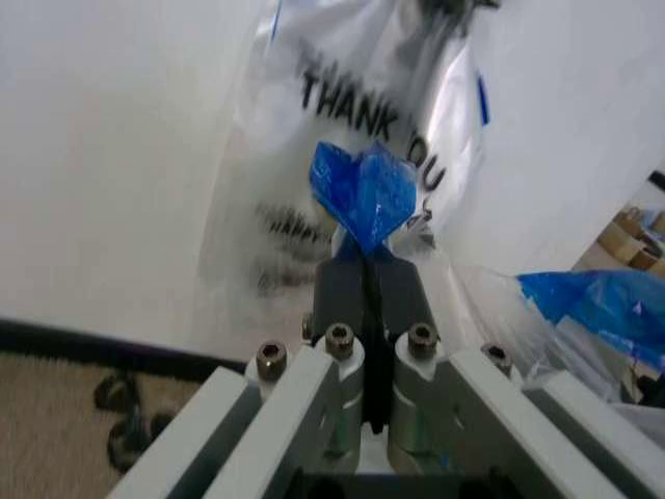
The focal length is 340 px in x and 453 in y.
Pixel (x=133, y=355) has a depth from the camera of 53.2 cm.
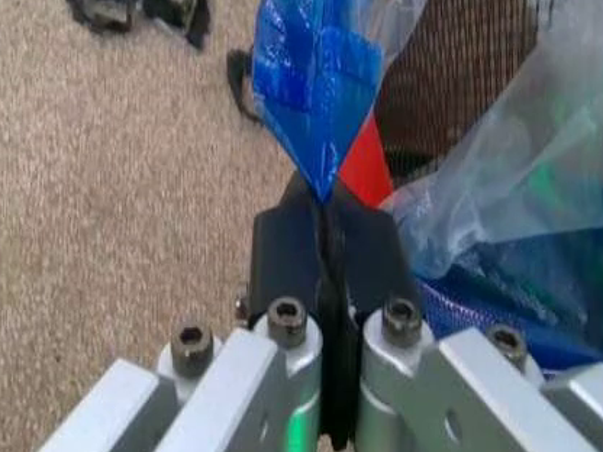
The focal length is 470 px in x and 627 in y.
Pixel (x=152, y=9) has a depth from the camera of 35.5 cm.
